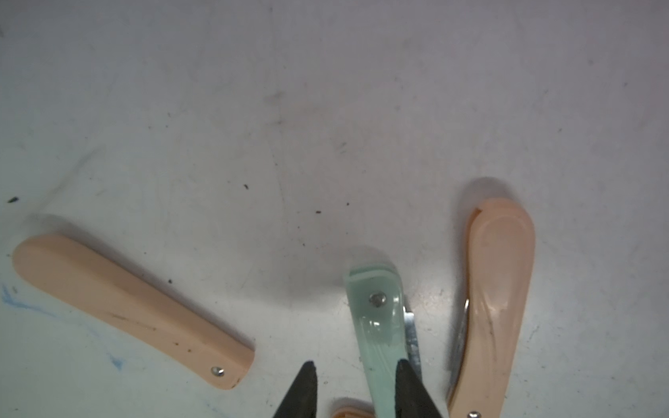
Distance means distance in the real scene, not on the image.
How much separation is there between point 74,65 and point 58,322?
10.7cm

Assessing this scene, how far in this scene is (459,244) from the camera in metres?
0.100

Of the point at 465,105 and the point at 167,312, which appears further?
the point at 167,312

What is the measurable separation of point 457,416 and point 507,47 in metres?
0.135

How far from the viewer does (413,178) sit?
95 millimetres

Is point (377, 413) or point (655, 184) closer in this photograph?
point (655, 184)

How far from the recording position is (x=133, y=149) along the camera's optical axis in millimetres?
102

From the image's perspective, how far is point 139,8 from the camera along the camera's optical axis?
8.9 cm

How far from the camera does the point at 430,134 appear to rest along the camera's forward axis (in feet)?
0.298

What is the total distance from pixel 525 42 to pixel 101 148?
0.486ft

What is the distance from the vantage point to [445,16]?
8.2 cm

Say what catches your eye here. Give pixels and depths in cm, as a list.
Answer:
- peach-pink knife (492,318): 9.7 cm

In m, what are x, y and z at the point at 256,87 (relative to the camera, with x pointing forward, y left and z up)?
(0.092, 0.026, 0.038)

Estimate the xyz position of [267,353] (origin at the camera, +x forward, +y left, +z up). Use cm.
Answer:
(12.2, 3.0, -6.3)

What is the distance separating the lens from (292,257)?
0.353 ft

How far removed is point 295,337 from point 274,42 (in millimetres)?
108

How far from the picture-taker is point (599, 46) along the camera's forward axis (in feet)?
0.262
